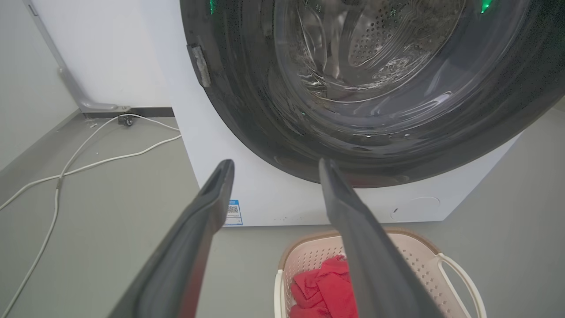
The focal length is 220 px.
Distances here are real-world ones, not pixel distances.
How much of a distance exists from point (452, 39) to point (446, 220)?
505 millimetres

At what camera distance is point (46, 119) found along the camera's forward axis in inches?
31.99

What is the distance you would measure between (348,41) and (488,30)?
0.181 metres

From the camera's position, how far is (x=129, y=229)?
23.17 inches

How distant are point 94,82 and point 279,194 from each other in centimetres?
99.7

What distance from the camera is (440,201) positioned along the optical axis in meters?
0.510

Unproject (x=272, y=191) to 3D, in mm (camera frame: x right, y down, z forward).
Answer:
(-20, 85, 465)

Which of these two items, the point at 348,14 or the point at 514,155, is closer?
the point at 348,14

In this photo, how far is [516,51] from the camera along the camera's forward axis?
10.23 inches

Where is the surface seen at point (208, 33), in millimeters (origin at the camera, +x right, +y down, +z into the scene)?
(-80, -130, 236)

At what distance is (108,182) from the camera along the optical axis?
724 millimetres

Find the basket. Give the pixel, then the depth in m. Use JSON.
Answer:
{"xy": [419, 255], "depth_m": 0.413}

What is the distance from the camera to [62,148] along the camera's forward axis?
33.98 inches

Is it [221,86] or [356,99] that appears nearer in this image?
[221,86]

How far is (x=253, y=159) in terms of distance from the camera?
0.399 meters

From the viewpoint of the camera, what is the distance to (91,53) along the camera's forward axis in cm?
82.7

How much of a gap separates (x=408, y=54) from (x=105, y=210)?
0.855m

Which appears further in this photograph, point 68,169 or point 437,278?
point 68,169
